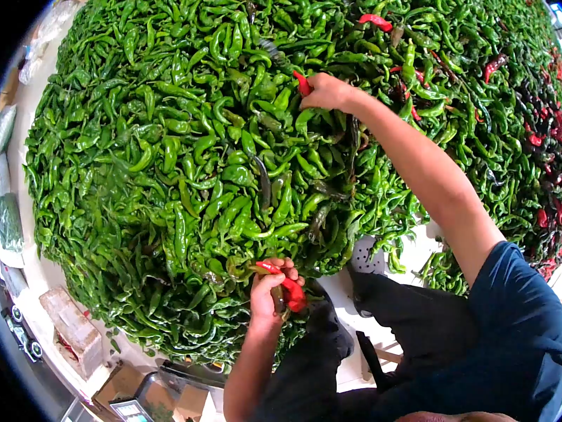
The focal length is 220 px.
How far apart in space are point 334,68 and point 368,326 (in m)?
0.76

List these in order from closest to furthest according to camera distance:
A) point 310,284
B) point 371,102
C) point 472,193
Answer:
point 472,193 → point 371,102 → point 310,284

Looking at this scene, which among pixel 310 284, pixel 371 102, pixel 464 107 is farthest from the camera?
pixel 310 284

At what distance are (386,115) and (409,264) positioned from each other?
1.600ft

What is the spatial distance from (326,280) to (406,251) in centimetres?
25.9

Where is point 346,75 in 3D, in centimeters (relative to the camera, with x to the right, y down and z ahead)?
(13.7, -30.5, 39.5)

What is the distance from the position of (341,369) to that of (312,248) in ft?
1.69

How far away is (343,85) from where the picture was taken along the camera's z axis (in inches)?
12.18

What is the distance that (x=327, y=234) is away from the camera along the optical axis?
506 mm

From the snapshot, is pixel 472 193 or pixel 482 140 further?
pixel 482 140

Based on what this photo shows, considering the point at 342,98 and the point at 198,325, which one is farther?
the point at 198,325

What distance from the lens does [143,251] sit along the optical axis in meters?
0.38

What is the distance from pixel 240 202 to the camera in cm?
43.3

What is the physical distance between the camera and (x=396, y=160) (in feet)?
1.00

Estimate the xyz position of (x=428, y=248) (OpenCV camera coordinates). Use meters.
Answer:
(0.463, 0.120, 0.559)

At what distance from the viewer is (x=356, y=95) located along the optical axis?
30.2cm

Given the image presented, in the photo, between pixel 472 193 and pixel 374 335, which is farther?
pixel 374 335

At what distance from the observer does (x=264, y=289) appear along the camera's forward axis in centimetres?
35.1

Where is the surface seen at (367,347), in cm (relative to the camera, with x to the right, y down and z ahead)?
(20.7, 34.1, 42.7)

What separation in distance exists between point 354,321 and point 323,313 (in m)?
0.16

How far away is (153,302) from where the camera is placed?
0.36 meters

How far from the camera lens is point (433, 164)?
0.806 feet

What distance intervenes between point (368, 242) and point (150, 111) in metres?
0.64
